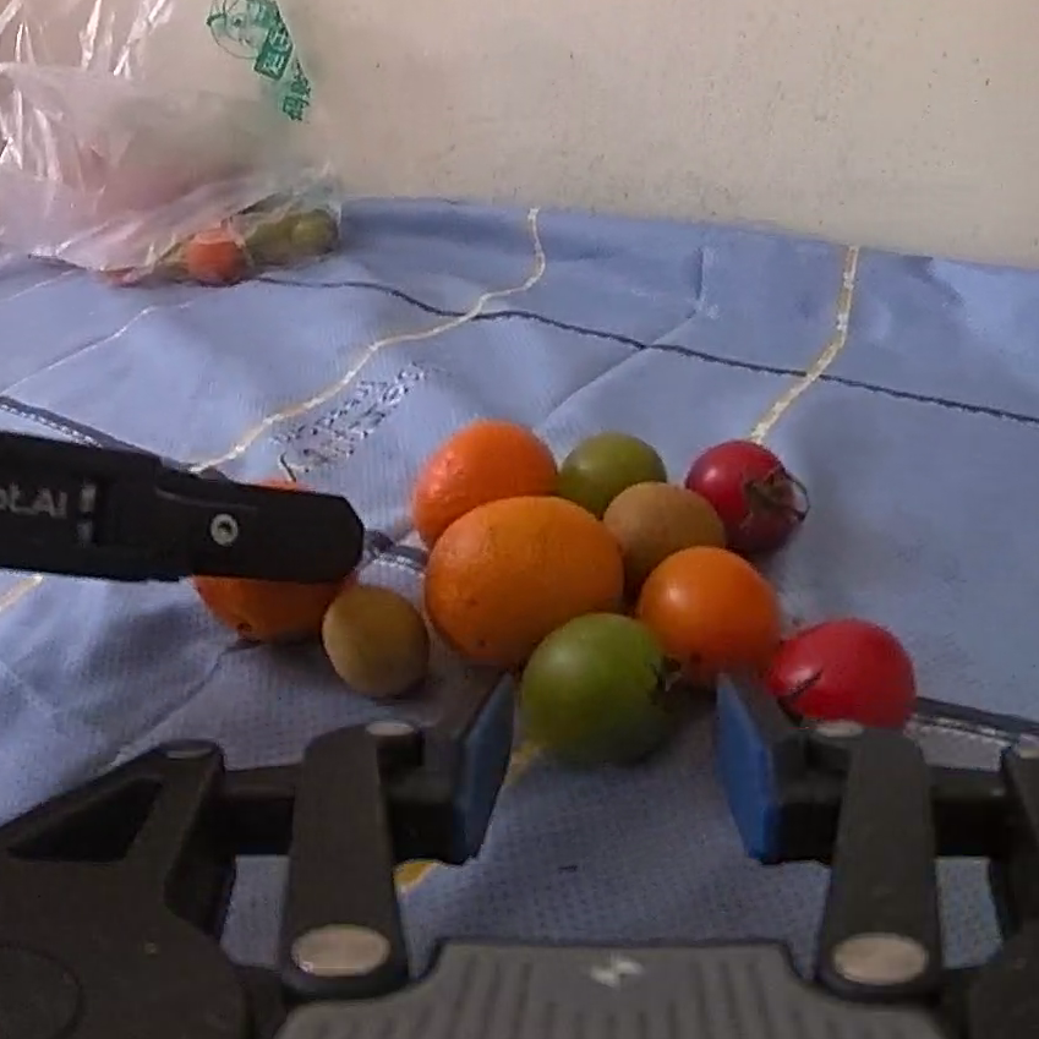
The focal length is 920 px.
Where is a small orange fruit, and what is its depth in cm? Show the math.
Location: (496, 459)
Edges: (411, 503), (545, 444)
Apparent span = sqrt((545 - 411)**2 + (503 - 444)**2) = 146 px
Physical span ~ 3.5 cm
Depth = focal length * physical span / apparent span = 920 * 3.5 / 146 = 22.1 cm
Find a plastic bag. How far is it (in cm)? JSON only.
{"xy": [129, 134], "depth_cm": 41.2}
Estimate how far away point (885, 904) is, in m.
0.062
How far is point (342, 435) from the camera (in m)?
0.292
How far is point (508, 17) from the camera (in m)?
0.420
